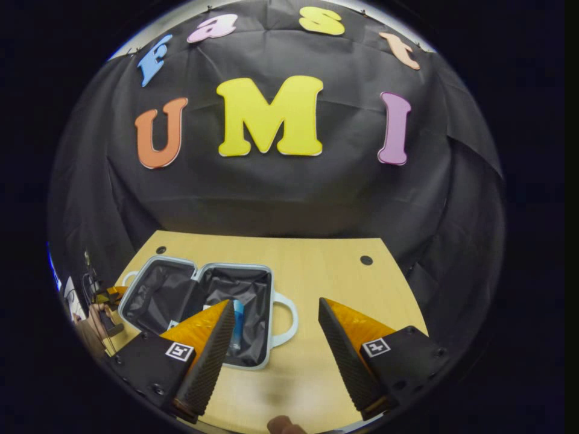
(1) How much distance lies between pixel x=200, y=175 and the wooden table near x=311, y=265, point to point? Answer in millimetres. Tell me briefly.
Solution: About 564 mm.
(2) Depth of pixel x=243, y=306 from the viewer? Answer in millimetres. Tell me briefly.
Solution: 472 mm.
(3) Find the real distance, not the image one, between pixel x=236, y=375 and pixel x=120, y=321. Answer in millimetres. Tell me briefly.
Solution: It comes to 386 mm.
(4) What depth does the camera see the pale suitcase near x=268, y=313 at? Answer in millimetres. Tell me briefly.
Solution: Maybe 417 mm.
